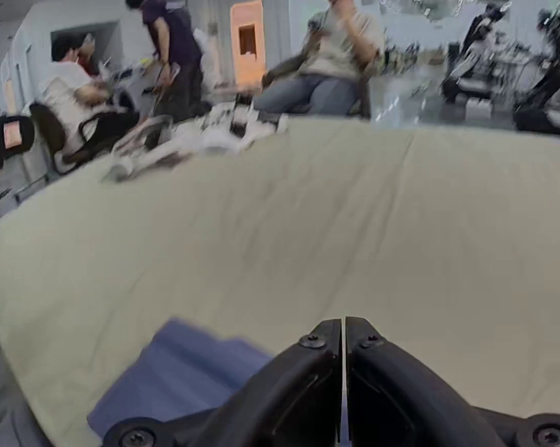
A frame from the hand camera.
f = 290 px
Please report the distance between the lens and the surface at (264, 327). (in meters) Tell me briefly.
The surface at (264, 327) is at a depth of 0.303 m.

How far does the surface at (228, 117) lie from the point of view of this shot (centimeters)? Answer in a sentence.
Looking through the camera, the surface at (228, 117) is about 91.8 cm away.

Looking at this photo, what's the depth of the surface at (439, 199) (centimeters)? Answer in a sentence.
Seen from the camera, the surface at (439, 199) lies at a depth of 46.0 cm.

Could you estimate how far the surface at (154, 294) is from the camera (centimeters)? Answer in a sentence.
Seen from the camera, the surface at (154, 294) lies at a depth of 36.7 cm.

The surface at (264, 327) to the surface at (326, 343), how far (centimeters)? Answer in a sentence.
The direct distance between the surface at (264, 327) and the surface at (326, 343) works out to 23.2 cm.

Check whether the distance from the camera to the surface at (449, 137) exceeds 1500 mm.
no

